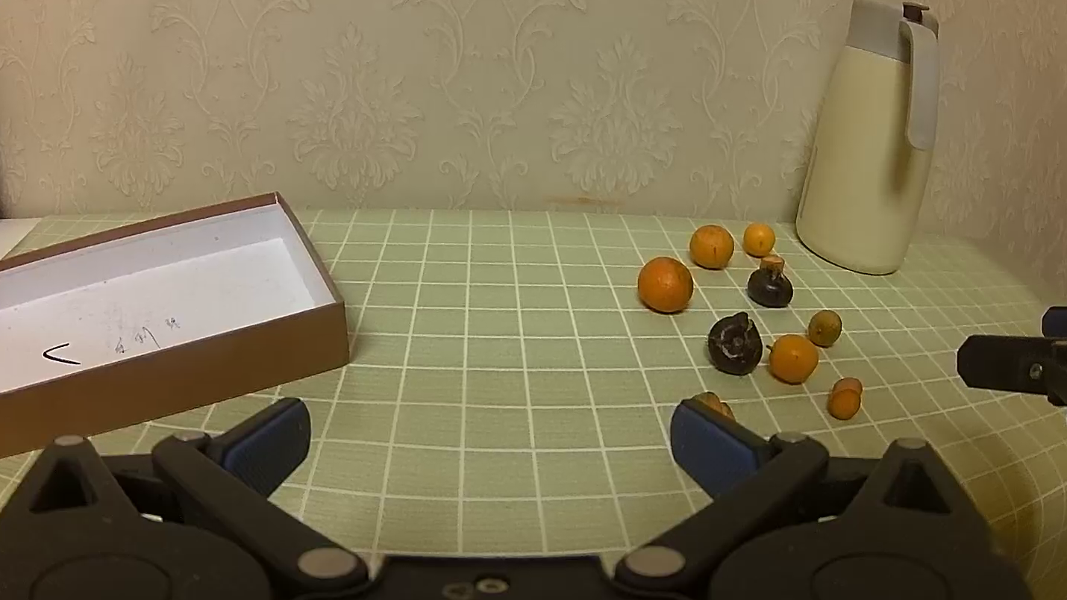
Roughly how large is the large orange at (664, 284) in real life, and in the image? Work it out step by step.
Physical size ≈ 3.9 cm
Opposite edges: (658, 311), (671, 258)
Size in the image = sqrt((671 - 658)^2 + (311 - 258)^2) = 55 px
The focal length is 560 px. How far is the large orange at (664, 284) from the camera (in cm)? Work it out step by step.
Depth = focal length * physical size / size in the image = 560 * 3.9 / 55 = 39.7 cm
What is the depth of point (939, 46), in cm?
47.2
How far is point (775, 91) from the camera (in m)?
0.511
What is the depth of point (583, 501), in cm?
24.6
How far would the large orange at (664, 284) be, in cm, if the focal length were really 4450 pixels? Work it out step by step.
Depth = focal length * physical size / size in the image = 4450 * 3.9 / 55 = 315.5 cm
